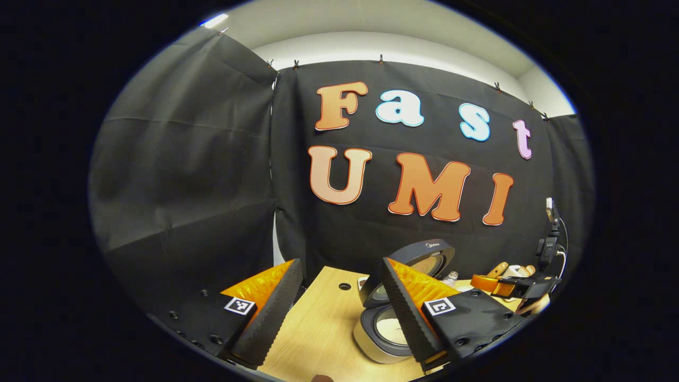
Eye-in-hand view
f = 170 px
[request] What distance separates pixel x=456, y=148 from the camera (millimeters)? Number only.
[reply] 629
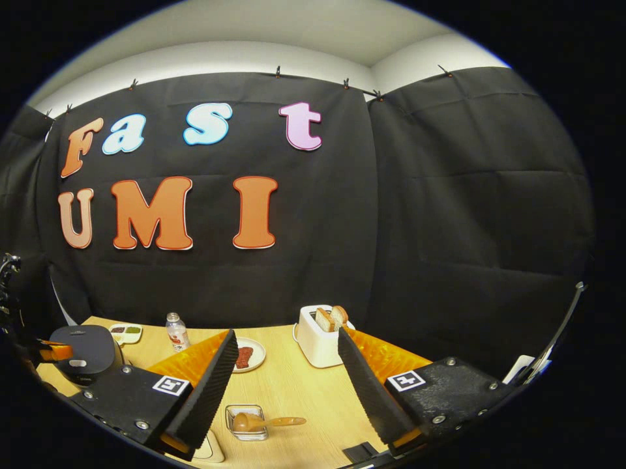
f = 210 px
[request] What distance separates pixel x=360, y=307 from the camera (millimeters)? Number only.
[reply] 1033
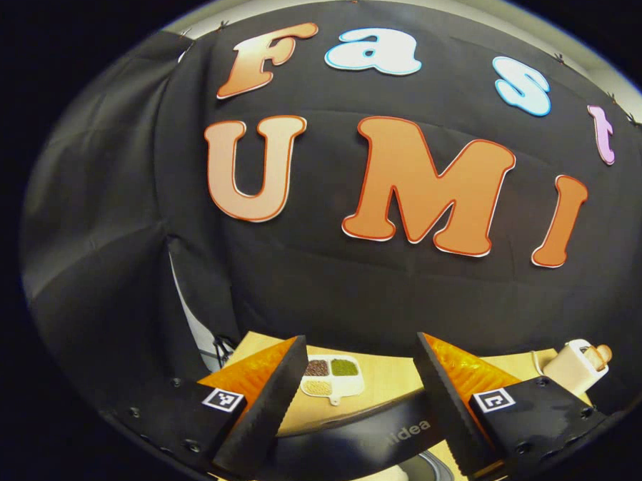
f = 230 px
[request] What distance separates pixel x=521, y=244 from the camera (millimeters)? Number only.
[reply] 394
